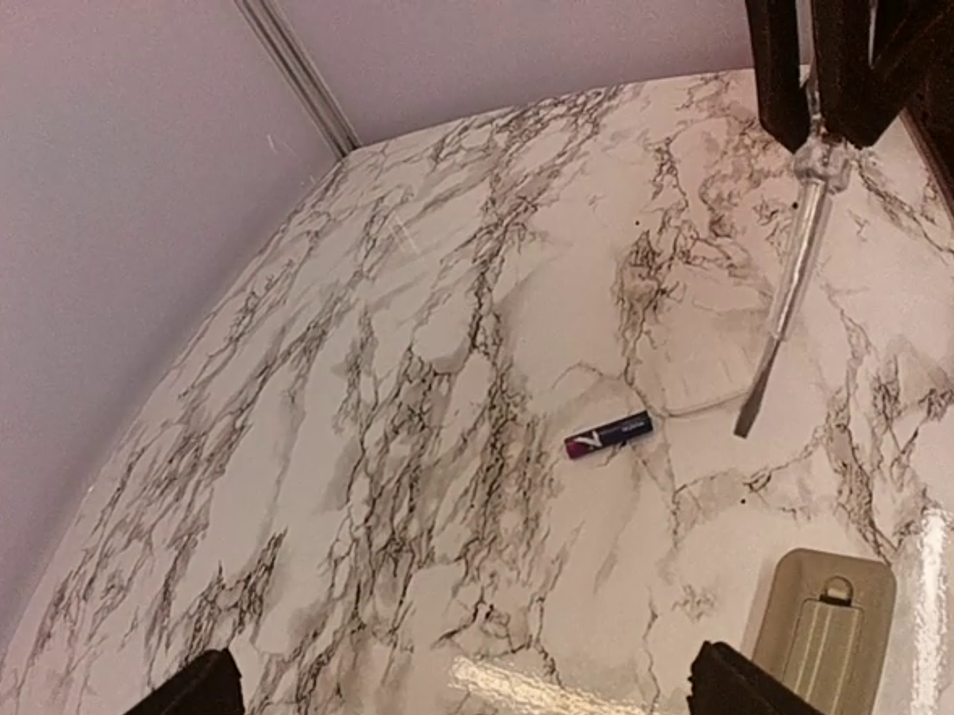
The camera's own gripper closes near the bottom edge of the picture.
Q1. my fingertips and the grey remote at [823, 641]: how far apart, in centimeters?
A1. 13.3

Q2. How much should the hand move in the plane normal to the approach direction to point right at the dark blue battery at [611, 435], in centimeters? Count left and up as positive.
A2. -7.0, -3.2

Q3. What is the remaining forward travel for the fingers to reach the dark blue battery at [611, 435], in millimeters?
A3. 162

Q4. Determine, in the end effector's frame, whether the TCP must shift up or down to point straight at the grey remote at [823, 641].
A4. down

